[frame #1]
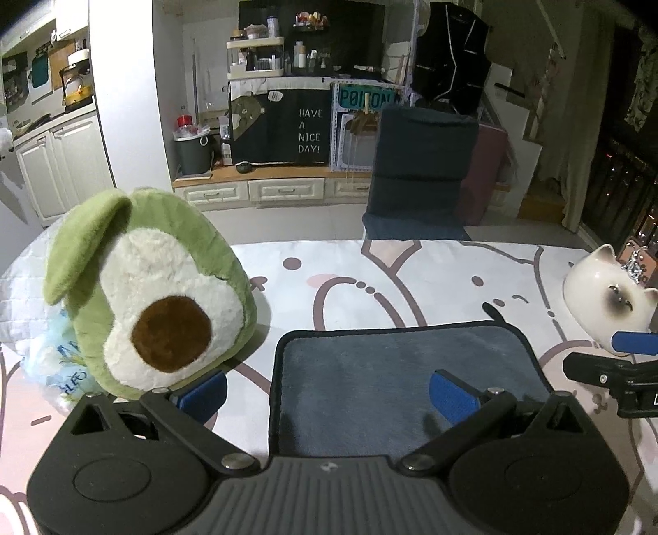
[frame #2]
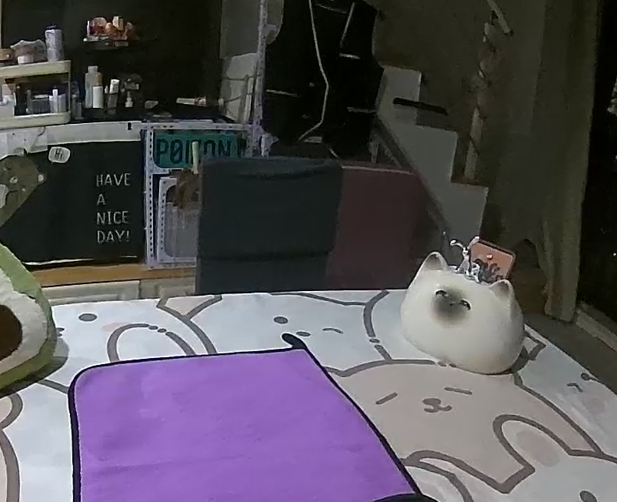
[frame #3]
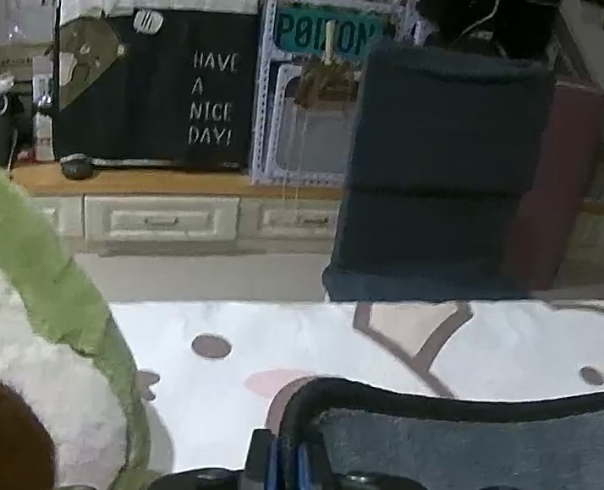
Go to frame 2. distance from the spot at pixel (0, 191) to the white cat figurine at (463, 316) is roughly 194 cm
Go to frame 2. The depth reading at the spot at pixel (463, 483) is 49 cm.
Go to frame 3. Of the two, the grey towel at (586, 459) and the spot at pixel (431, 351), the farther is the spot at pixel (431, 351).
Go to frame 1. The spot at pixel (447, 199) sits 109 cm from the camera.
